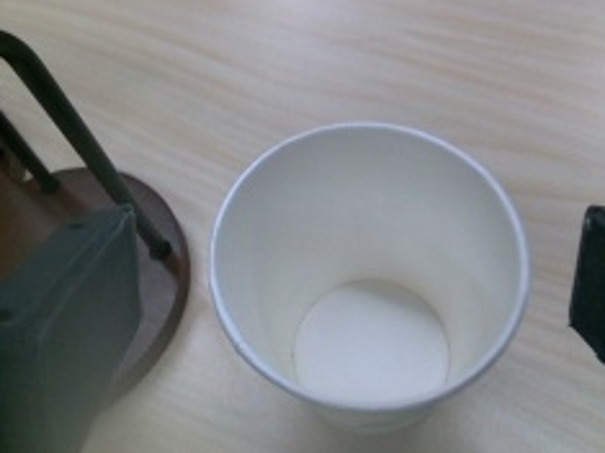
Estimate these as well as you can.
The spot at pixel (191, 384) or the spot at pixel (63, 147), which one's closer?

the spot at pixel (191, 384)

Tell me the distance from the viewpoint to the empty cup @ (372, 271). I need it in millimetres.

203 mm

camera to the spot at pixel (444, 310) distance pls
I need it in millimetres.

193 mm

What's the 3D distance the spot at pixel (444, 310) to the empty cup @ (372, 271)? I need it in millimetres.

28 mm

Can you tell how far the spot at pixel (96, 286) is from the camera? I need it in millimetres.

80 mm

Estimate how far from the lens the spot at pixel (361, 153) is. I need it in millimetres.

154 mm

